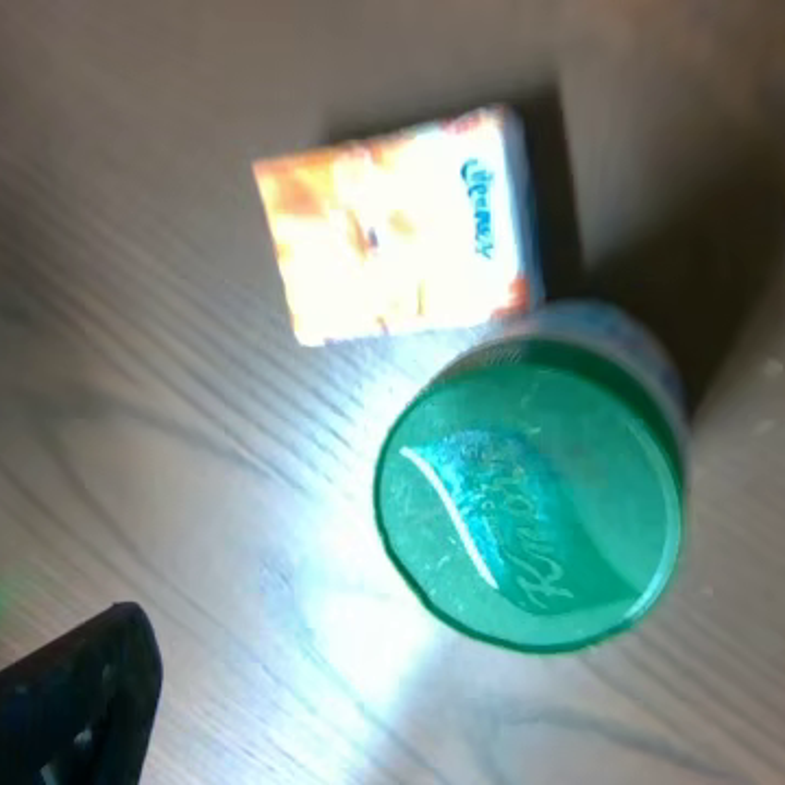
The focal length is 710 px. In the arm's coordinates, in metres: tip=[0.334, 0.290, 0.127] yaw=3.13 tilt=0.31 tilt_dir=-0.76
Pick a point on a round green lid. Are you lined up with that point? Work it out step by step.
Round green lid: pixel (530, 461)
Spot straight below the gripper: (557, 507)
Offset right in the image ≈ -0.006 m
Offset up in the image ≈ 0.009 m
Image right, in the arm's axes = (cos(yaw), sin(yaw)) = (cos(3.13), sin(3.13)) = (-1.000, 0.012)
Image up, in the arm's axes = (-sin(yaw), cos(yaw)) = (-0.012, -1.000)
Move = offset right × image right + offset up × image up = -0.006 × (-1.000, 0.012) + 0.009 × (-0.012, -1.000) = (0.006, -0.009) m
New position = tip + move = (0.334, 0.290) + (0.006, -0.009) = (0.340, 0.281) m
Length of the move = √(0.006² + (-0.009)²) = 0.011 m
Lined up (within 0.02 m)? 0.011 < 0.02, so yes
